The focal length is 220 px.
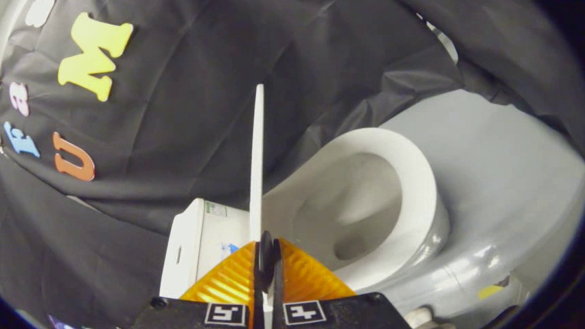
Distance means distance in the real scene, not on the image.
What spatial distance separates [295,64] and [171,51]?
1.750 ft

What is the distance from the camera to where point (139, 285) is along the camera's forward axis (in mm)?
980

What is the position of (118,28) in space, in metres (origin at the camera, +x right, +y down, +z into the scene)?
(-0.676, -0.622, 0.492)

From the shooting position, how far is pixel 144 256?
1111mm

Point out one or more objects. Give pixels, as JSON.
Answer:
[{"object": "toilet lid", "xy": [257, 156]}]

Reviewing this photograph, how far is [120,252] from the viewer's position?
3.356 feet

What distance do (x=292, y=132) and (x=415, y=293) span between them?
976 mm

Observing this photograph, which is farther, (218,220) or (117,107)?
(117,107)

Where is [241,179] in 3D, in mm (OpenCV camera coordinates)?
(-288, 100, 1230)

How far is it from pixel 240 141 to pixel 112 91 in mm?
698

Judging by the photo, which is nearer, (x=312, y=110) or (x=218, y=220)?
(x=218, y=220)

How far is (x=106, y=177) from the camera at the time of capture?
0.980 meters

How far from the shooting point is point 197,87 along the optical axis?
0.825 m

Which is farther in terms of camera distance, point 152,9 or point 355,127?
point 355,127

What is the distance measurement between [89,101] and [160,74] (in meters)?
0.426

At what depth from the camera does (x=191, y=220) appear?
0.533 meters

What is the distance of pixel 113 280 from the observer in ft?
2.901

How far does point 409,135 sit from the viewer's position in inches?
34.24
